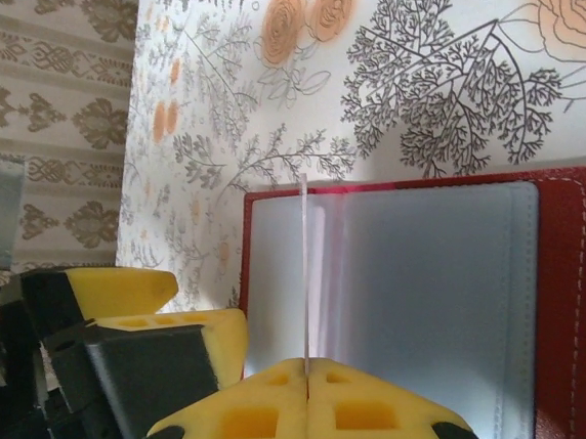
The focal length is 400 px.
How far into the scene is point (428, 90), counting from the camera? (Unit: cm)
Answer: 12.4 cm
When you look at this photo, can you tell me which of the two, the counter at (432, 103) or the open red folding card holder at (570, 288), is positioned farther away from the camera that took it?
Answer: the counter
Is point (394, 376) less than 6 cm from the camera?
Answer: no
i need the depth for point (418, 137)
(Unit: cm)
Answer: 12.6 cm
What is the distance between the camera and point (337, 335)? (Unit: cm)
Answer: 14.7 cm
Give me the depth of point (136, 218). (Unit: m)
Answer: 0.436 m
